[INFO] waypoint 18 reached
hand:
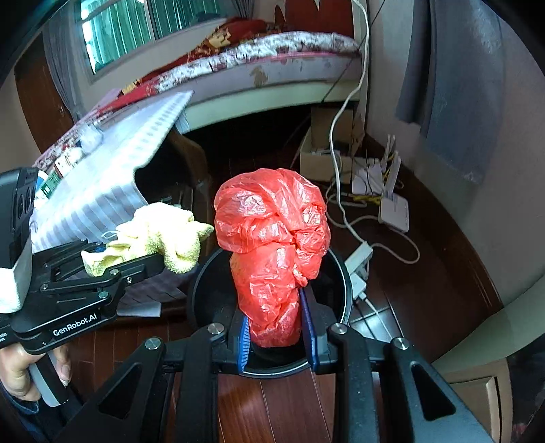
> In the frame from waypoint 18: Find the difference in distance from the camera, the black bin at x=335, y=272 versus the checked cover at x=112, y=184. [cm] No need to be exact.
13cm.
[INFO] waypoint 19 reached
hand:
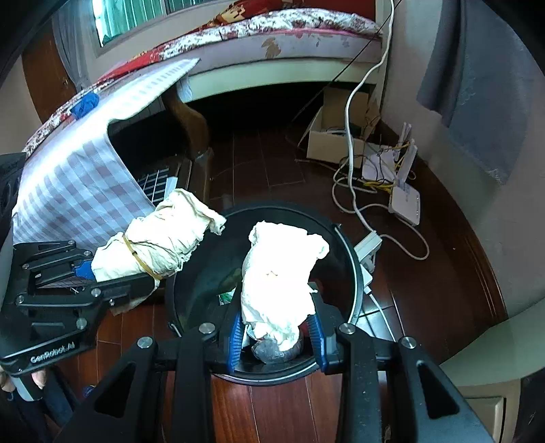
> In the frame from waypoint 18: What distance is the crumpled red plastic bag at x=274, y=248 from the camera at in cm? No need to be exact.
10cm.
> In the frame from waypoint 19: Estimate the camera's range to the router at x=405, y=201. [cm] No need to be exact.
53cm.
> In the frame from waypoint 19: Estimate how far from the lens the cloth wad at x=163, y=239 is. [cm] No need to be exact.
13cm.
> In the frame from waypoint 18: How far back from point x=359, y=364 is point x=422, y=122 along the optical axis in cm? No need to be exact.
32cm.
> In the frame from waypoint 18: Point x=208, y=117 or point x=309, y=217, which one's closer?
Point x=309, y=217.
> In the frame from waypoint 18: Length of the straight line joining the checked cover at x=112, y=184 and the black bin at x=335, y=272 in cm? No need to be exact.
31cm.
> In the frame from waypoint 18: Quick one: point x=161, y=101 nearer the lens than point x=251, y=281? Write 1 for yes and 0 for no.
0
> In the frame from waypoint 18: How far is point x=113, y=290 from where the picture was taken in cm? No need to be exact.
10cm.
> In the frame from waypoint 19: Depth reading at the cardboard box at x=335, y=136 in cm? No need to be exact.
61cm.
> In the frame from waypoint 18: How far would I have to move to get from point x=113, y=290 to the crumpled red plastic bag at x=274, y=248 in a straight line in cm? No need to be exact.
11cm.
